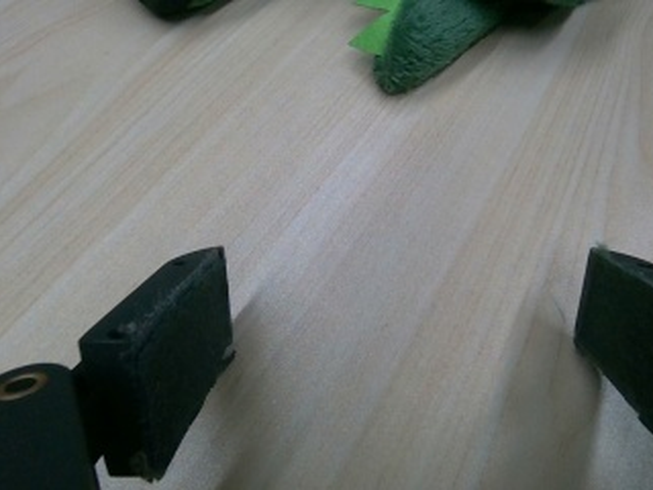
1. What's the camera's distance to the toy at x=433, y=39?
13.0 centimeters
2. How much distance separates the camera from pixel x=647, y=388?
7.0 centimeters
3. In this picture, how far from the camera is pixel x=149, y=31?
16.0 centimeters
